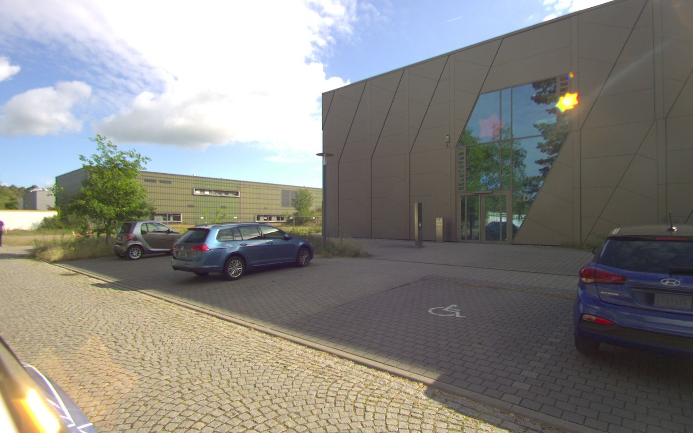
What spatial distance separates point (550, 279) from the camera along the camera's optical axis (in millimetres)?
8474

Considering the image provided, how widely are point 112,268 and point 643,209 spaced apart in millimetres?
19813

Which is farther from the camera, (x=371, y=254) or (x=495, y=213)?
(x=495, y=213)

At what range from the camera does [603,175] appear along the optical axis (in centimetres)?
1479

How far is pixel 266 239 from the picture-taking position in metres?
10.5

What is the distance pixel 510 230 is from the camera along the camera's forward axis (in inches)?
674

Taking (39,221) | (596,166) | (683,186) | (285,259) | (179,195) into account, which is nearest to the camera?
(285,259)

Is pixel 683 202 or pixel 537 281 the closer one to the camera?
pixel 537 281

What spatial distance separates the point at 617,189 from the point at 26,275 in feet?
69.1

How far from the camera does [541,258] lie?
39.7ft

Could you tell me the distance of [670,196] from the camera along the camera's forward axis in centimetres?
1345

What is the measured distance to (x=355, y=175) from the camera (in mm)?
23294

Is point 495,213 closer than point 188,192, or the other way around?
point 495,213

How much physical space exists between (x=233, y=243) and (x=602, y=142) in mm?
15051

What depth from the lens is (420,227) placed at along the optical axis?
16635mm

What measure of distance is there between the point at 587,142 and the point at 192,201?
234 feet

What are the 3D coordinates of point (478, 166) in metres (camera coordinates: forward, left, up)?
(41.38, -15.76, 5.50)

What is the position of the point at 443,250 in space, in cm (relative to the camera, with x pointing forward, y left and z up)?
(1532, -433, -147)

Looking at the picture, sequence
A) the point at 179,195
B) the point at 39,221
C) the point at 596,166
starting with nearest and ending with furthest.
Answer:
the point at 596,166, the point at 39,221, the point at 179,195

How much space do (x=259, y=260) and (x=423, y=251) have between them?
785cm

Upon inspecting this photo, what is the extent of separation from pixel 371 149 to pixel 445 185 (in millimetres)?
5465

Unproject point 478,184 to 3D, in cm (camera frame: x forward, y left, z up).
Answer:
(4102, -1568, 344)

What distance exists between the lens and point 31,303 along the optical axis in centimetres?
681
